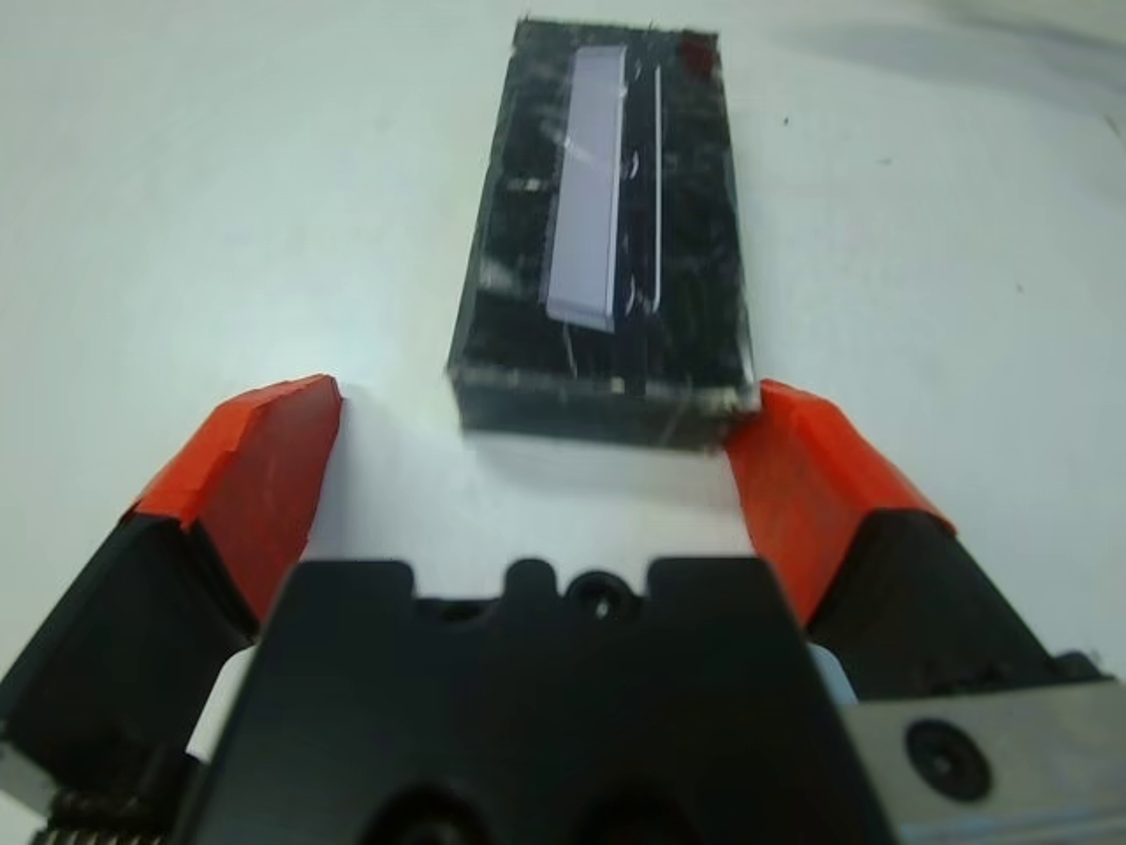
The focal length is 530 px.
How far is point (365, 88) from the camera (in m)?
0.166
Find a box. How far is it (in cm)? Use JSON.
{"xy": [604, 330], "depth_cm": 10.6}
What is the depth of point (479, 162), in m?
0.153
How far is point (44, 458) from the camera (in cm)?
11.3
